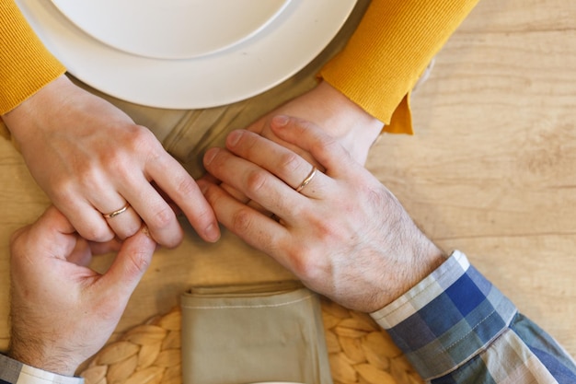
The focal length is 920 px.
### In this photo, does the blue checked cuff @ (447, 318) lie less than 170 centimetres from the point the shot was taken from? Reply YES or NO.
YES

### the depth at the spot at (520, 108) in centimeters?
77.1

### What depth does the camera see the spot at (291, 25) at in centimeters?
70.1

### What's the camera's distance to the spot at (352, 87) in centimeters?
72.4

